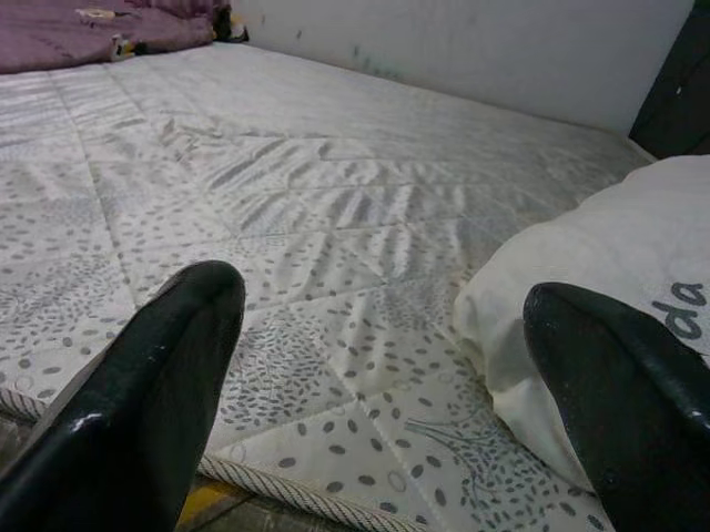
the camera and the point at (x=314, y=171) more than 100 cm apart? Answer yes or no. no
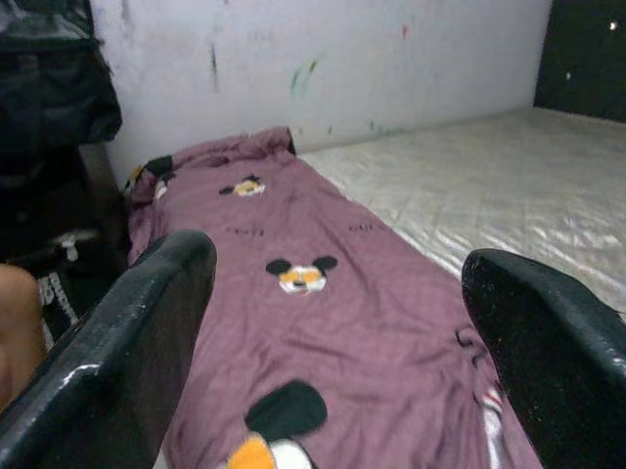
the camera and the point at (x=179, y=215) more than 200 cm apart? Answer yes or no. no
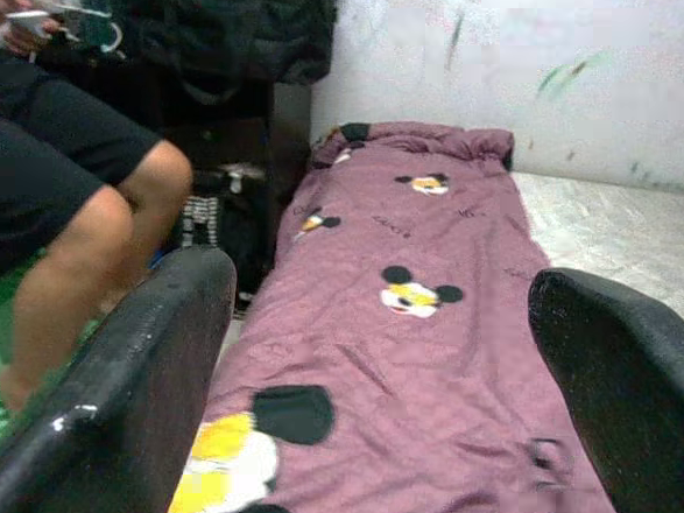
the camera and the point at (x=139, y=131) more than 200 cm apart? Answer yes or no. no
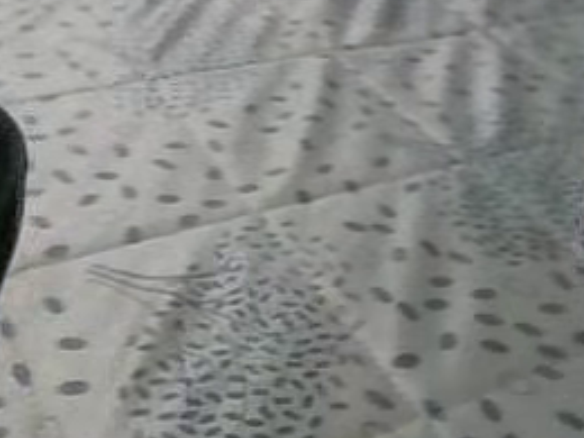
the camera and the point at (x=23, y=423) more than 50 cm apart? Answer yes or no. no
